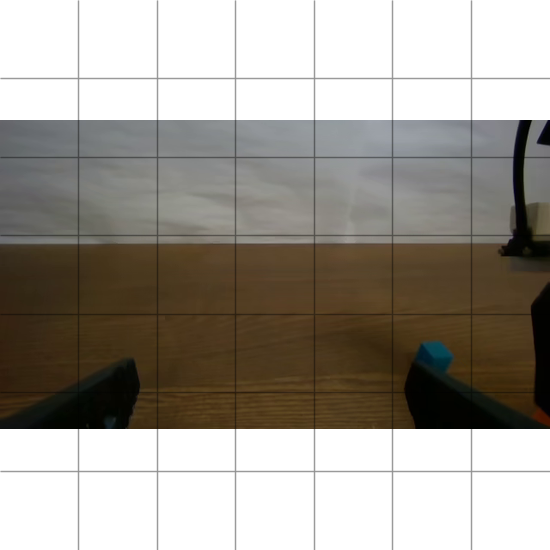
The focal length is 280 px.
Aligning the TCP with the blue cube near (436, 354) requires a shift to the right.
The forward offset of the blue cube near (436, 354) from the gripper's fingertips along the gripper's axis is 18.6cm.
